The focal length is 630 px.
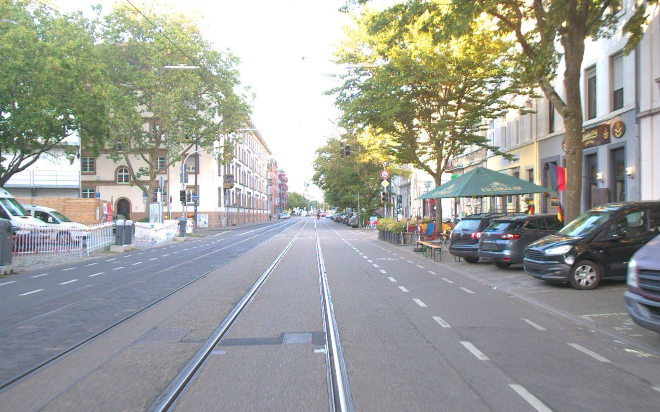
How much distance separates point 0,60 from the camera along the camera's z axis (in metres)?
24.3

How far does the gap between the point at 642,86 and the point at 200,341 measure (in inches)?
719

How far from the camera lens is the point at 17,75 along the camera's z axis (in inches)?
964

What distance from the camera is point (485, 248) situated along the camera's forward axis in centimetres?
1692

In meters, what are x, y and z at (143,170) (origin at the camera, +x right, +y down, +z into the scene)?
(-19.57, -3.62, 66.06)

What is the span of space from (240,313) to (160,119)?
54.1m

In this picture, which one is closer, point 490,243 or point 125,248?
point 490,243

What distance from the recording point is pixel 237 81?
60.6 m

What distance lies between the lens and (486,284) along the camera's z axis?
14.4m

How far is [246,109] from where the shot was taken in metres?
57.1

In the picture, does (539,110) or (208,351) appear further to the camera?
(539,110)

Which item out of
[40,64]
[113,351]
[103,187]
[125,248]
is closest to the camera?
[113,351]

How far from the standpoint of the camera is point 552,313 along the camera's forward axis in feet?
34.0

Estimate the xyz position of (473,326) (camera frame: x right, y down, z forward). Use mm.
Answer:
(2069, 1650, 9017)

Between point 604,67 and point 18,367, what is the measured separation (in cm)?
2242

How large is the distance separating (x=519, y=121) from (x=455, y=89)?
21.0 feet

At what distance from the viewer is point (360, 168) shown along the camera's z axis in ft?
227

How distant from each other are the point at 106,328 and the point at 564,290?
8743 millimetres

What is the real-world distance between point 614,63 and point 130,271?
1804cm

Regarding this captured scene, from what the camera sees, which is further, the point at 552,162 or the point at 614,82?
the point at 552,162

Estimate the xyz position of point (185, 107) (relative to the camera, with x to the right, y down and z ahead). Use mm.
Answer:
(-12690, -8250, 55108)

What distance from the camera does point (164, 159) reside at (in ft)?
217

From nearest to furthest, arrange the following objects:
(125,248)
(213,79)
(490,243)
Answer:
(490,243) → (125,248) → (213,79)
